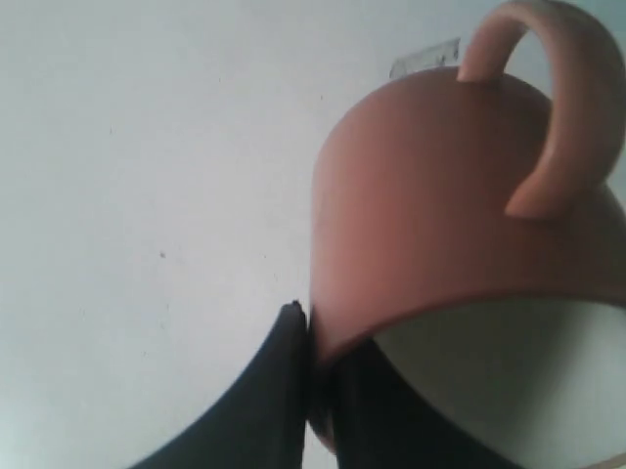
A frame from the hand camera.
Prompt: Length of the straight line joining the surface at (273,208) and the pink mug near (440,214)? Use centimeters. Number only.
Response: 24.9

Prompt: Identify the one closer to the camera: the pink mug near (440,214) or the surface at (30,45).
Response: pink mug near (440,214)

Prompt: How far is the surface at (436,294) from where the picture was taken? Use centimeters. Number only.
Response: 7.9

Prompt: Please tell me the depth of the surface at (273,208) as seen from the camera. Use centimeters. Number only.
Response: 33.2

